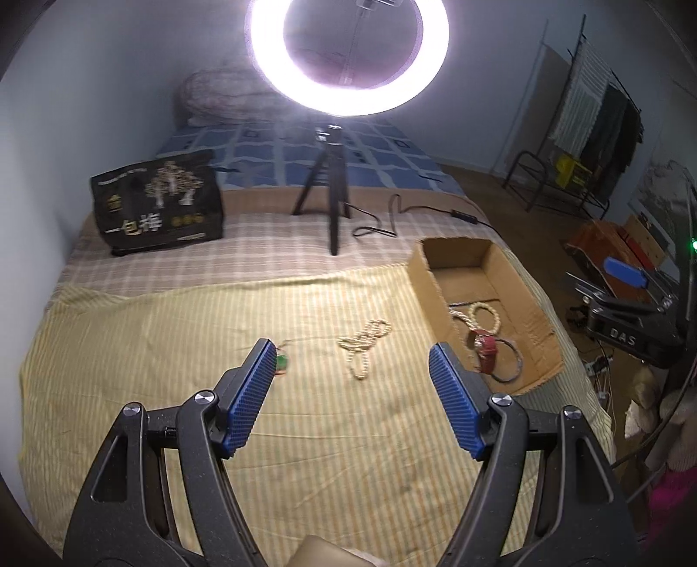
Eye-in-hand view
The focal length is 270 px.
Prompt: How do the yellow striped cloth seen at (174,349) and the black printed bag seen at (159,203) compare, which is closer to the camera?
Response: the yellow striped cloth

